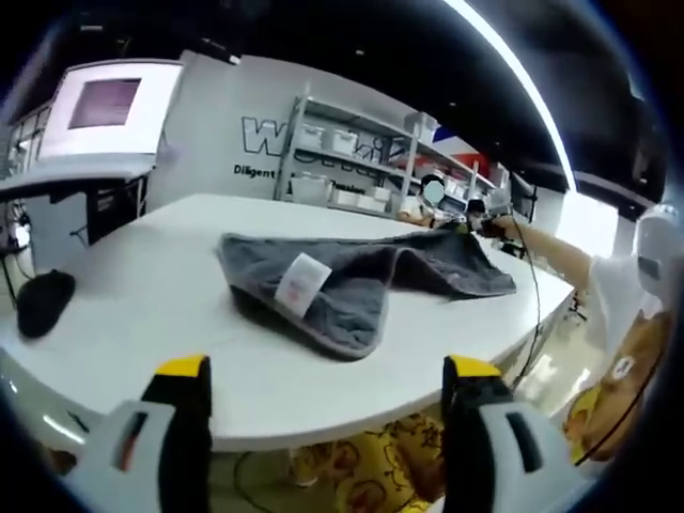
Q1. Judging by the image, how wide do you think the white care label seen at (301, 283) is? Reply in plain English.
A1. Close to 30 mm.

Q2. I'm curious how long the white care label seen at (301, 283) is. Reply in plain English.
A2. It comes to about 46 mm.

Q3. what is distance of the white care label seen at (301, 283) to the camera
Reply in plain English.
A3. Depth: 175 mm.

